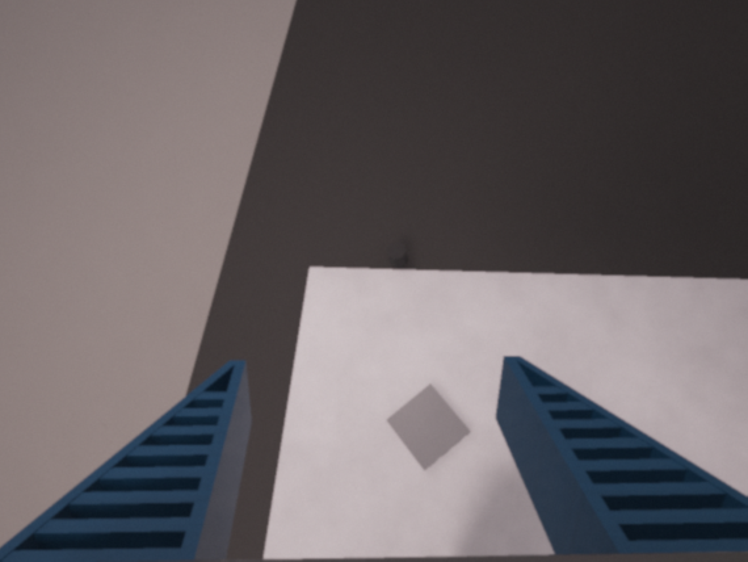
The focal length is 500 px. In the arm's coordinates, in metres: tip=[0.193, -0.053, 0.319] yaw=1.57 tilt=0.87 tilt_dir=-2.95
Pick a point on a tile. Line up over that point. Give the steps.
Tile: at (428, 427)
Where the gripper would land if it went straight down: (437, 465)
Offset right in the picture ≈ -0.004 m
Offset up in the picture ≈ 0.028 m
Picture right, in the arm's axes = (cos(yaw), sin(yaw)) = (cos(1.57), sin(1.57)) = (0.001, 1.000)
Picture up, in the arm's axes = (-sin(yaw), cos(yaw)) = (-1.000, 0.001)
Move = offset right · picture right + offset up · picture up = -0.004 · (0.001, 1.000) + 0.028 · (-1.000, 0.001) = (-0.028, -0.004) m
Target = tip + move = (0.193, -0.053) + (-0.028, -0.004) = (0.165, -0.057) m
Length of the move = √((-0.028)² + (-0.004)²) = 0.028 m
Already lined up (within 0.02 m)? 0.028 ≥ 0.02, so no
